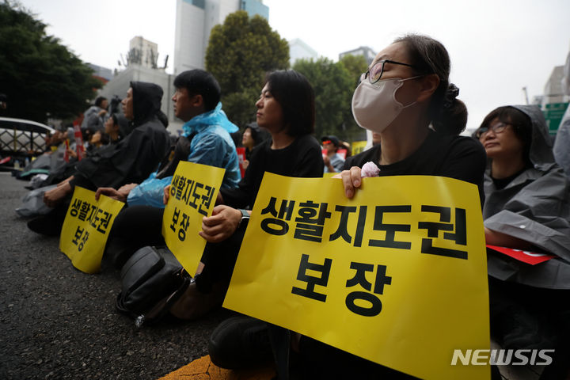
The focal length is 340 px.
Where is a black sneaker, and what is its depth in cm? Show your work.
Pixel: (240, 343)
Opposite edges: (208, 348), (268, 339)
Apparent span = √((268 - 208)² + (348 - 339)²) = 61 px
Physical span ≈ 15.2 cm
Distance from the camera = focal length · physical span / apparent span = 340 · 15.2 / 61 = 84.7 cm
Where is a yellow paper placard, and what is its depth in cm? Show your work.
Pixel: (190, 210)
Opposite edges: (182, 265), (199, 164)
Apparent span = √((199 - 182)² + (265 - 164)²) = 102 px
Physical span ≈ 32.1 cm
Distance from the camera = focal length · physical span / apparent span = 340 · 32.1 / 102 = 107.0 cm
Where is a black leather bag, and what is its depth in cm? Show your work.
Pixel: (150, 284)
Opposite edges: (134, 324), (169, 251)
Apparent span = √((169 - 134)² + (324 - 251)²) = 81 px
Physical span ≈ 26.0 cm
Distance from the camera = focal length · physical span / apparent span = 340 · 26.0 / 81 = 109.1 cm
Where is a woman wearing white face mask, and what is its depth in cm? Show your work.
Pixel: (414, 117)
Opposite edges: (395, 41), (428, 174)
Apparent span = √((428 - 395)² + (174 - 41)²) = 137 px
Physical span ≈ 34.9 cm
Distance from the camera = focal length · physical span / apparent span = 340 · 34.9 / 137 = 86.6 cm
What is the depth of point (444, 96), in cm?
87.7
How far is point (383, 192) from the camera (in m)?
0.721
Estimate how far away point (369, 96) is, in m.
0.887
